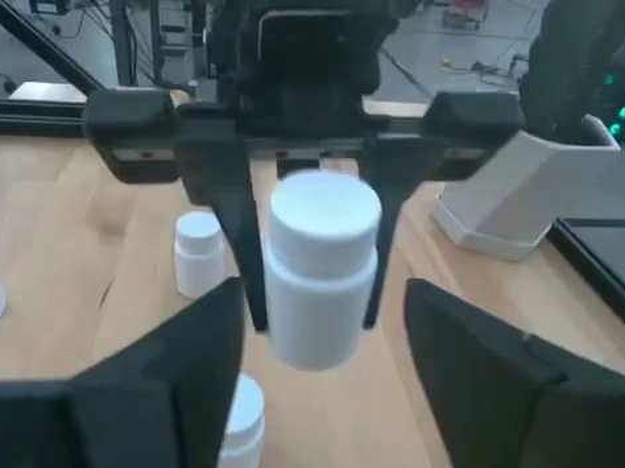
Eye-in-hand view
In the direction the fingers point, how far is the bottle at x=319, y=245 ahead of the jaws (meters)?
0.023 m.
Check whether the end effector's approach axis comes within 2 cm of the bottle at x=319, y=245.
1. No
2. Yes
2
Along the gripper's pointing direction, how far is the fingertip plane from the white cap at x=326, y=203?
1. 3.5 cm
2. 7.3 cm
1
